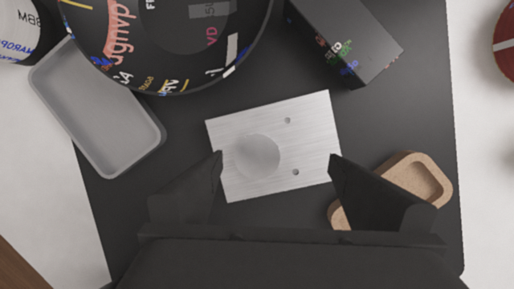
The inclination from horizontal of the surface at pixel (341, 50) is 1°.
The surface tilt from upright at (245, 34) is 45°.
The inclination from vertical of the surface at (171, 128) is 90°.
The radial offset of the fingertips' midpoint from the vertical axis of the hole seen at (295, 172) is 1.0 inches.
